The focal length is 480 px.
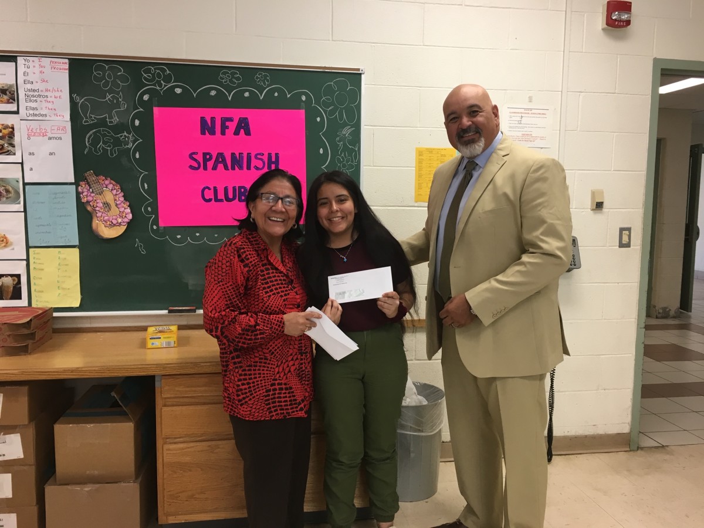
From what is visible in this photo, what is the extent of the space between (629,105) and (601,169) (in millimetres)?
389

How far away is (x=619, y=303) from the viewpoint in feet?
9.10

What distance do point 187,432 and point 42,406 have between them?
2.07 ft

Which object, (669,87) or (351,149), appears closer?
(351,149)

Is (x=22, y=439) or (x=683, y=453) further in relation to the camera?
(x=683, y=453)

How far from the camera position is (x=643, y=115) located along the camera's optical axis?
8.80 ft

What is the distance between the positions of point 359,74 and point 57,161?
153 cm

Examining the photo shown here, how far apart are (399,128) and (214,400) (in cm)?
161

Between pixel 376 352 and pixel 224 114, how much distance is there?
1410 millimetres

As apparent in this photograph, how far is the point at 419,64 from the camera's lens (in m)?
2.48

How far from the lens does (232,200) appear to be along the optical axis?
7.88 feet

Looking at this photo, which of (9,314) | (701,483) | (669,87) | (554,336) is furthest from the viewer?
(669,87)

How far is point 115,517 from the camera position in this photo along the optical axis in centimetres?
195

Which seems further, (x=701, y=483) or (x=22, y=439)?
(x=701, y=483)

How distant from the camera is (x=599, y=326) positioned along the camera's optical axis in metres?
2.77

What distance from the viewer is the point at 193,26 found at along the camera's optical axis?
2.31 meters

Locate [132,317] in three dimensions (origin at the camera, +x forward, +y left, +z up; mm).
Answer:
(2412, 1114, -269)

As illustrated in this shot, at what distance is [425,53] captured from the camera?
2475 mm

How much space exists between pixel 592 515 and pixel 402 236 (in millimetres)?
1614

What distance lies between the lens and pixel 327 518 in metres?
2.05

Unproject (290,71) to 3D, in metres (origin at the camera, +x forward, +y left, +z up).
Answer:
(2.38, 0.31, 0.96)

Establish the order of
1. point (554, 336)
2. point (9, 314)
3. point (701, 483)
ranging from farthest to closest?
point (701, 483) > point (9, 314) > point (554, 336)

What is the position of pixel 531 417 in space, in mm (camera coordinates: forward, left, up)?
(1770, -669, -570)
